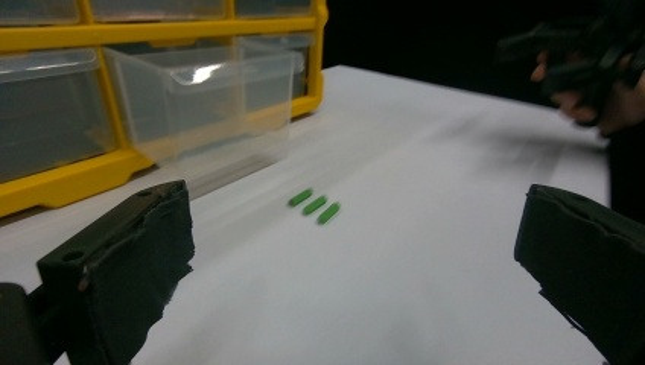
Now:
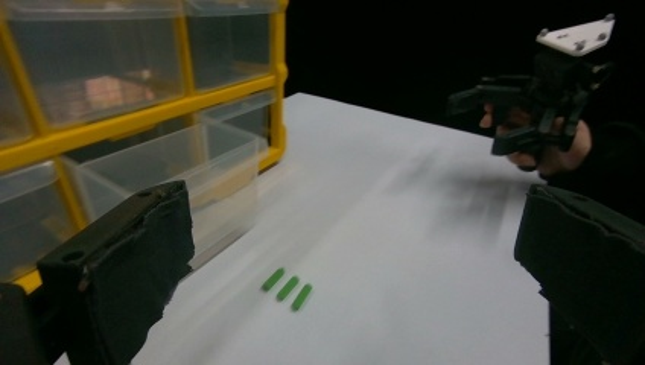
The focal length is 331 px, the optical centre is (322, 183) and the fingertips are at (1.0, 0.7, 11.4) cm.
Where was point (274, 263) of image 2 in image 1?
[302, 185]
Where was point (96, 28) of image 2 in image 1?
out of view
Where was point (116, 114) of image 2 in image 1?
[158, 20]
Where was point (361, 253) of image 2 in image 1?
[394, 185]
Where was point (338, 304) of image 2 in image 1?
[366, 222]
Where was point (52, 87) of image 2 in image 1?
out of view
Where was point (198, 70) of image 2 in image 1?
out of view
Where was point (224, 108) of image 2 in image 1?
[262, 39]
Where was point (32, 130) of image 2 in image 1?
[80, 14]
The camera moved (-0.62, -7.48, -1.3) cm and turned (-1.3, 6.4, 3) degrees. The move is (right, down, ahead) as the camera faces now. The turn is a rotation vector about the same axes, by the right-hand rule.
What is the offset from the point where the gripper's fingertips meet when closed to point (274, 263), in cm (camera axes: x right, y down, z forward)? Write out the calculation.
In image 1: (302, 185)
Lens distortion: small
With the camera's turn undone = (302, 185) rotated by (1.3, -6.4, -3) degrees = (264, 179)
Shift in y = 179 - 263 = -84 px
Pixels from centre = 179 - 183 = -4 px
Depth = (focal length × move down - pixels from centre × move ahead) / shift = (331 × (-7.48) - (-4) × (-1.3)) / (-84) = (-2475.88 - 5.2) / (-84) = -2481.08 / (-84) = 29.5 cm
Right of the camera = (x - centre x) × depth / focal length = (274 - 322) × 29.5 / 331 = -4.3 cm
Down from the camera = (y - centre y) × depth / focal length = (263 - 183) × 29.5 / 331 = 7.1 cm
Offset = (right, down, depth) - fingertips = (-4.3, 7.1, 29.5) - (1.0, 0.7, 11.4) = (-5.3, 6.4, 18.1) cm
Between the fingers? no
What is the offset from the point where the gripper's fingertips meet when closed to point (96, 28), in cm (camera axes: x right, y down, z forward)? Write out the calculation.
In image 1: out of view, so can't triangulate
Estimated depth ≈ 22.5 cm
Right of the camera ≈ -15.5 cm
Down from the camera ≈ -10.7 cm
Offset = (right, down, depth) - fingertips = (-15.5, -10.7, 22.5) - (1.0, 0.7, 11.4) = (-16.5, -11.4, 11.1) cm
Between the fingers? no
